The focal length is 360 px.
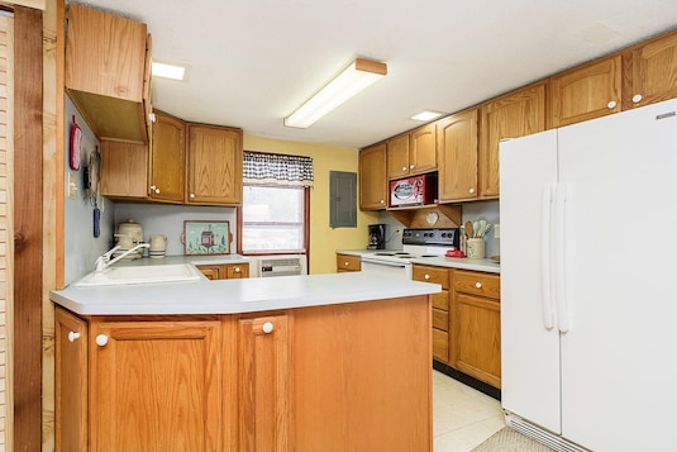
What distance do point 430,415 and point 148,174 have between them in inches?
98.9

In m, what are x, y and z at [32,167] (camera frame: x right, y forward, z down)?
(-1.23, 1.38, -0.23)

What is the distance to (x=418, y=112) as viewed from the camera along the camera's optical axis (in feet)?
10.7

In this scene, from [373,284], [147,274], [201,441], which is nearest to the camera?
[201,441]

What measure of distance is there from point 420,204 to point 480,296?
1245 mm

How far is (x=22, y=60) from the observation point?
1364 mm

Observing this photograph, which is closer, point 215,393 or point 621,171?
point 215,393

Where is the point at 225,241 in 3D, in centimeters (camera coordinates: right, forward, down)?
(-125, 389, 17)

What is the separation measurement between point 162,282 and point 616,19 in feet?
8.46

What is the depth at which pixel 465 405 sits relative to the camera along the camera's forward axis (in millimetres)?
2423

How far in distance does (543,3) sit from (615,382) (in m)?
1.77

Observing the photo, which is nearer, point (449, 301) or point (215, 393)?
point (215, 393)

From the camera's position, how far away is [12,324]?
52.9 inches

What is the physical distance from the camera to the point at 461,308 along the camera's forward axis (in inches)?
108

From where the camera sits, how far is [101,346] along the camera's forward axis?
3.69 ft

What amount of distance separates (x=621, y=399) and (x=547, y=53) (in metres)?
1.89

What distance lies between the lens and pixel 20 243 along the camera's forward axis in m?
1.35

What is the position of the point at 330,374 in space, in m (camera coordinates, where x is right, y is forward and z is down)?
(-0.03, 1.34, 0.56)

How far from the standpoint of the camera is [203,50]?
6.75ft

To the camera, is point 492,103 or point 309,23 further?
point 492,103

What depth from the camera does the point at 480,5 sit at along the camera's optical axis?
5.56ft

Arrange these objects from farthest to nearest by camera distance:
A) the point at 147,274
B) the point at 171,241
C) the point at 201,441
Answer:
the point at 171,241, the point at 147,274, the point at 201,441

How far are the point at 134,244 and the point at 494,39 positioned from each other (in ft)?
10.2
